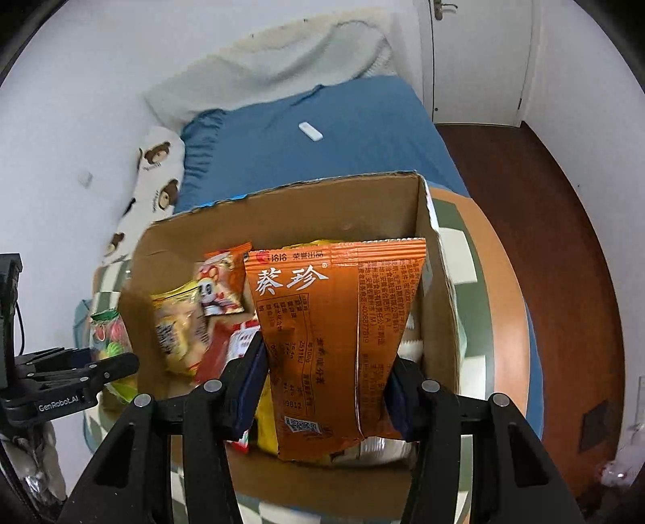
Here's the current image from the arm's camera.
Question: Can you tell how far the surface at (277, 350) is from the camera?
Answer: Estimated at 0.097 meters.

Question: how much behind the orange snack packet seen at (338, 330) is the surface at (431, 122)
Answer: Looks like 0.725 meters.

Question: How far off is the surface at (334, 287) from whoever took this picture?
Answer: Maybe 0.085 meters.

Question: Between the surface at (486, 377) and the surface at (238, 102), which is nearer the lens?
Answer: The surface at (486, 377), it seems.

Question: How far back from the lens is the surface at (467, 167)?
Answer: That's 1.235 meters.

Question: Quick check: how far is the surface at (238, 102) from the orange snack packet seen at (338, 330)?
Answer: Looks like 1.533 meters.

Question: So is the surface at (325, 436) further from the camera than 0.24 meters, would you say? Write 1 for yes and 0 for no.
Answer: 0

